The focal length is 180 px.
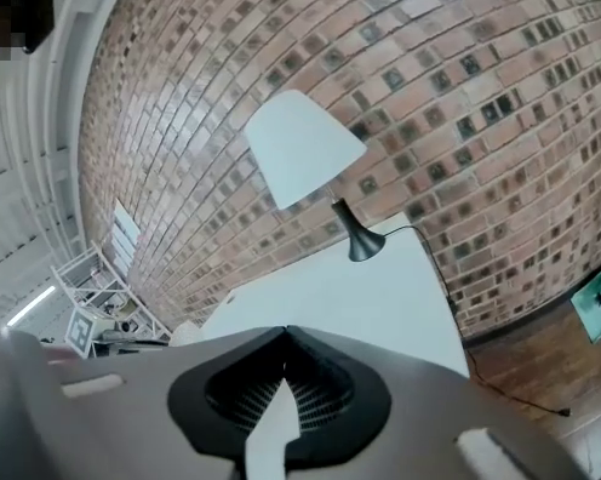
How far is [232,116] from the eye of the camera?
1.481 ft

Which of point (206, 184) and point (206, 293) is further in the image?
point (206, 293)

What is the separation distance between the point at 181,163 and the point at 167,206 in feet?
0.841

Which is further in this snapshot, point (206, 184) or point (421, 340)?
point (206, 184)

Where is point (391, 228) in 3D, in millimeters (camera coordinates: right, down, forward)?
(223, -28, 423)

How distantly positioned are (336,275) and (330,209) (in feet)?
0.649

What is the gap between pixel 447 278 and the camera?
0.500 m

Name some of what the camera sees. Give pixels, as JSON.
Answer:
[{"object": "brick wall", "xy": [442, 63]}]

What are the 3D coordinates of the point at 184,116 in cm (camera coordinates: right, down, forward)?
(-38.8, -42.4, 48.2)

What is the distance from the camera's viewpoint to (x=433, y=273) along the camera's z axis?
0.806ft

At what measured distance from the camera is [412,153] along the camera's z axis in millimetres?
380

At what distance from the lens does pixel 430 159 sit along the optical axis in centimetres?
37.3

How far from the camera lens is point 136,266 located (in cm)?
121.7

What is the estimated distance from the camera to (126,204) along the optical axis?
0.832m

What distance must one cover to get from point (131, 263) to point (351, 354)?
1916 millimetres

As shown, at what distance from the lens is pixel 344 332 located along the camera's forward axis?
264mm

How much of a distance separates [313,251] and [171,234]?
0.736 metres

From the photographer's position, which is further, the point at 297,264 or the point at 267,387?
the point at 297,264
